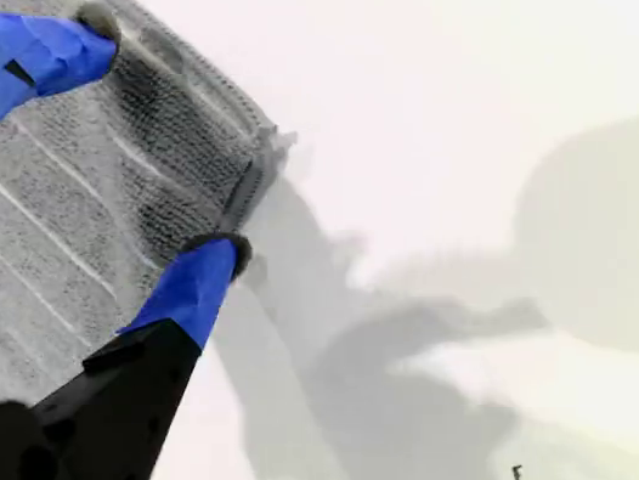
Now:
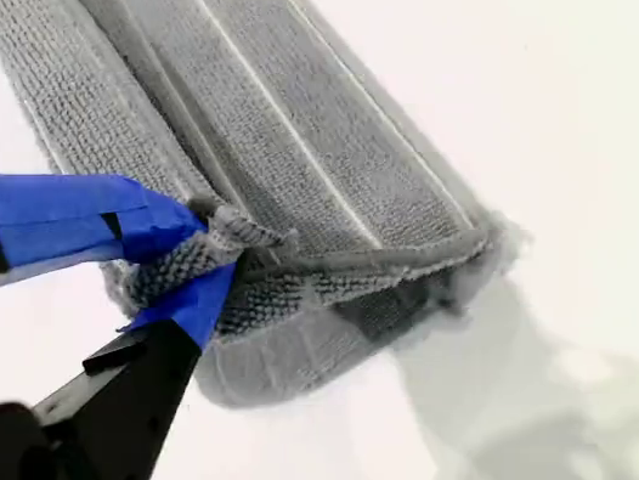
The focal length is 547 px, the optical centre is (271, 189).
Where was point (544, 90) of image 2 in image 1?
out of view
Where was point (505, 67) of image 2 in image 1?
out of view
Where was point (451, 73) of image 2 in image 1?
out of view
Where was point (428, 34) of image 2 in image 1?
out of view
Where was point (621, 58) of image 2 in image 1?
out of view
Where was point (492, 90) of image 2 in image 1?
out of view
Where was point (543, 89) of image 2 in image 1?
out of view
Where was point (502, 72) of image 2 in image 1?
out of view
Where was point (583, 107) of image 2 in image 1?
out of view
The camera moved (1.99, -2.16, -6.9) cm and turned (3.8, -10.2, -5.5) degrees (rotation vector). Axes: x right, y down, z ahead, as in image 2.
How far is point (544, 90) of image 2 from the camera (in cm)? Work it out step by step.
In image 1: out of view, so can't triangulate
Depth by eye ≈ 15.8 cm
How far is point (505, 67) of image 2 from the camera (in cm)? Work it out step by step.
In image 1: out of view, so can't triangulate
Depth by eye ≈ 16.4 cm
